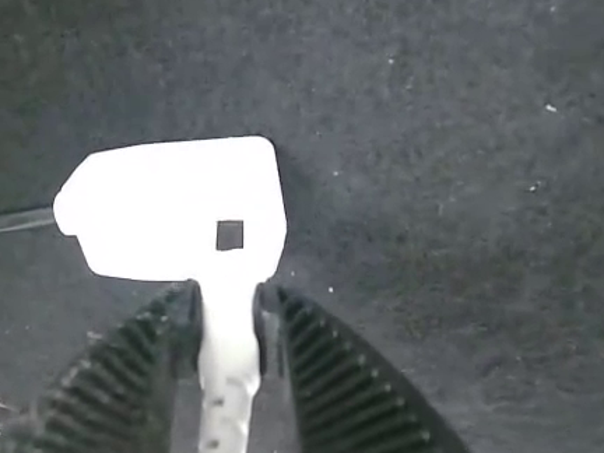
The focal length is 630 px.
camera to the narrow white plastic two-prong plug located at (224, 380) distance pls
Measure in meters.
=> 0.122
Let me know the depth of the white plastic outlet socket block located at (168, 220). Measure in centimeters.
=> 14.1
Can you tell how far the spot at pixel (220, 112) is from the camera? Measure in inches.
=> 6.0
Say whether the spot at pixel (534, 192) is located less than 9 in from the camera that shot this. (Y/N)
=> Y
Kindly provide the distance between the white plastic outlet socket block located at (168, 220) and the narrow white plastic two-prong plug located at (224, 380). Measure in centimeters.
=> 3.9
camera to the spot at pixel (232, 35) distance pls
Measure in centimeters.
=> 14.1
